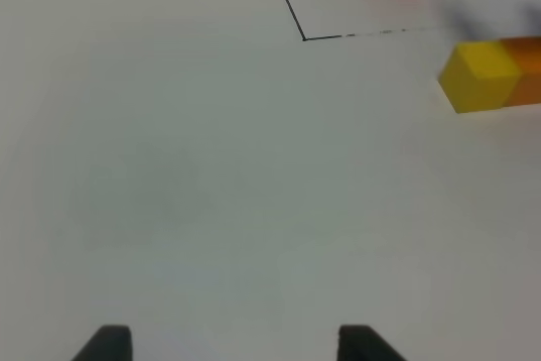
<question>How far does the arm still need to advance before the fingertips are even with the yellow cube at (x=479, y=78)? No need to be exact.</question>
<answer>Estimated 37 cm.</answer>
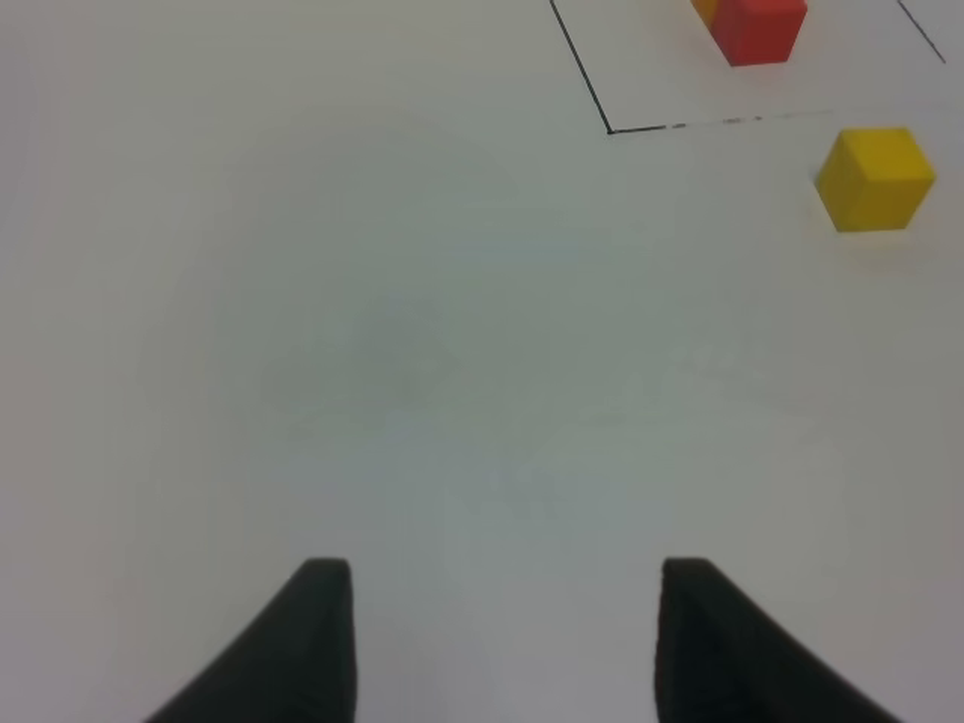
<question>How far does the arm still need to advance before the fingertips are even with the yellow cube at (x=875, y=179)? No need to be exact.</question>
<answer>Estimated 37 cm.</answer>
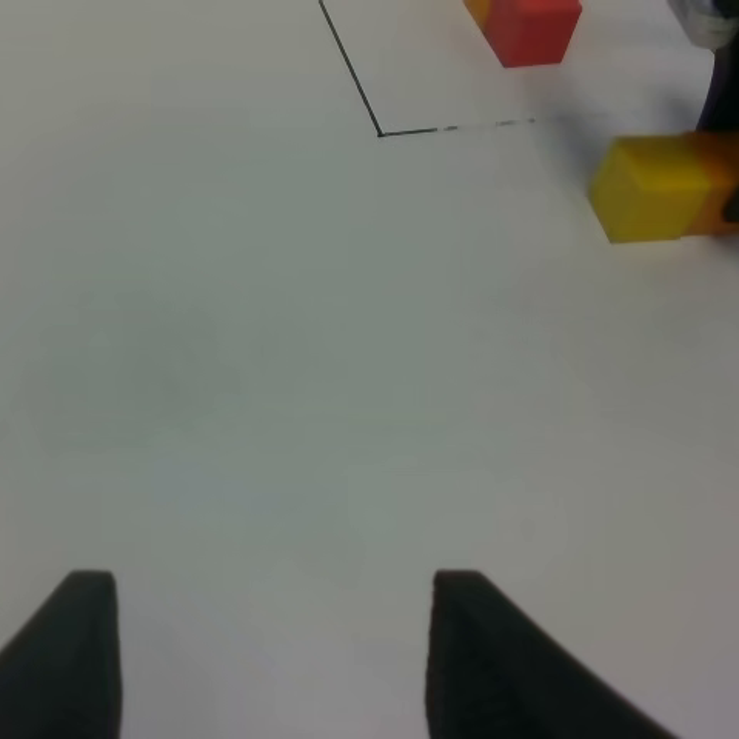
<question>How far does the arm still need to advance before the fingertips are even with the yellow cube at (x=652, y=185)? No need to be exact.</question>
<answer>Estimated 37 cm.</answer>
